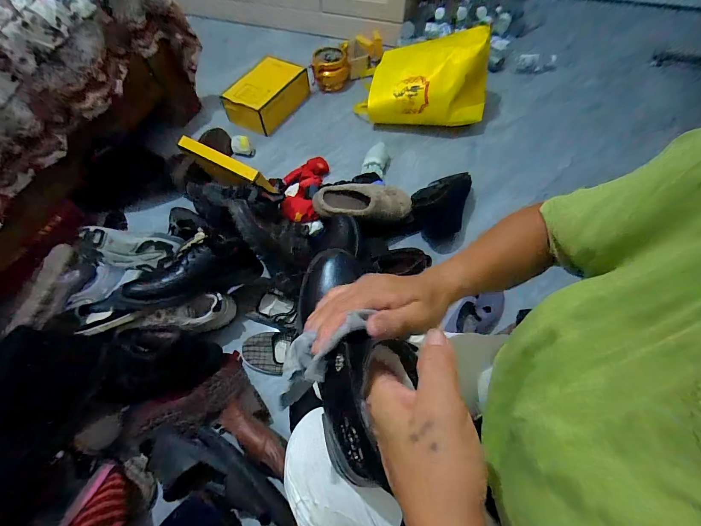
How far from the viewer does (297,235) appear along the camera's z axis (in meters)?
0.775

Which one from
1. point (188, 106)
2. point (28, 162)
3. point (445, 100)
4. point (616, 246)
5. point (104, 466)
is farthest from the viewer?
point (188, 106)

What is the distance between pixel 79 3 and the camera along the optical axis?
2.549 feet

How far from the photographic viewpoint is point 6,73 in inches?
26.99

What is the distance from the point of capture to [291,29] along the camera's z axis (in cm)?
151.0

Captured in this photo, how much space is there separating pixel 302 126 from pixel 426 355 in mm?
1026

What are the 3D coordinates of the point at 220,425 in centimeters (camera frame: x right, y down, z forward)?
(-26.8, 33.5, 65.6)

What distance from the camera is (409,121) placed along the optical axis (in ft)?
3.447

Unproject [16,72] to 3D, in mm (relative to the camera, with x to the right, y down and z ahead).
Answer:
(-737, -420, 702)

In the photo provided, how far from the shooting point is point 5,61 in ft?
2.232

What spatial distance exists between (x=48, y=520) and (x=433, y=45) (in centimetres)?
154.2

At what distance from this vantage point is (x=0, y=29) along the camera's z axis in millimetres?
673

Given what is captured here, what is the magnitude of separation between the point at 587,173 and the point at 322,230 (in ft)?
2.971

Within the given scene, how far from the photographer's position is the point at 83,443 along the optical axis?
602mm

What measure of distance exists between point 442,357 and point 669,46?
6.289 ft

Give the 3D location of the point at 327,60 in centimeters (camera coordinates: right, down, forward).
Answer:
(-8.2, -71.7, 112.8)

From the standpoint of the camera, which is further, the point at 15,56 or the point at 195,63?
the point at 195,63

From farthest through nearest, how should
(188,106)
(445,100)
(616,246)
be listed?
(188,106), (445,100), (616,246)

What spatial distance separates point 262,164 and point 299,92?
12.58 inches

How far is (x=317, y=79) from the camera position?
1157mm

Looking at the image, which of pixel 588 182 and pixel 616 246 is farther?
pixel 588 182

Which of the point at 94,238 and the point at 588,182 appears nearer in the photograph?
the point at 94,238

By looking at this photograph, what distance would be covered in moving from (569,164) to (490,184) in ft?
0.957
